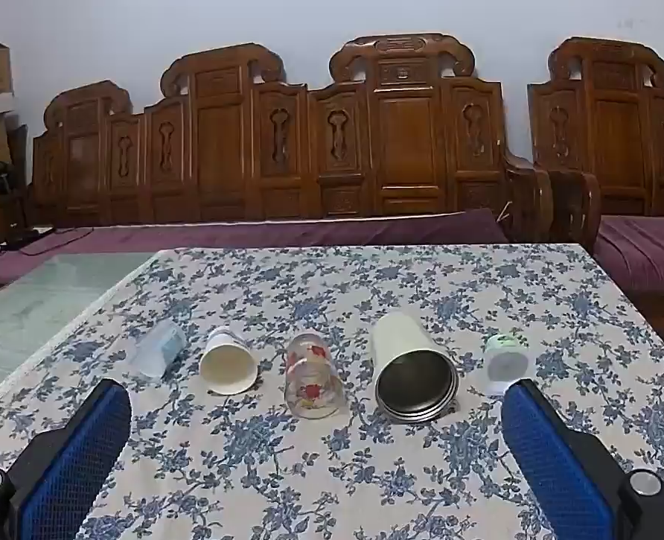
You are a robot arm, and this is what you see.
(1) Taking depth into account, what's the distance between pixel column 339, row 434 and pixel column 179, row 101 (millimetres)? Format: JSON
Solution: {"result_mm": 1633}
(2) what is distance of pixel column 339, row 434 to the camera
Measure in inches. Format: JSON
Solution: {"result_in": 19}
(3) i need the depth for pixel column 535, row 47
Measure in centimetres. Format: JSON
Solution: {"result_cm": 142}
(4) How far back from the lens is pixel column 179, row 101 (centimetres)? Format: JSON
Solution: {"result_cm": 171}
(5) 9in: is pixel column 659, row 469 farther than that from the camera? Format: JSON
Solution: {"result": true}
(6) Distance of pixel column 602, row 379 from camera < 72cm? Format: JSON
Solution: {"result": true}
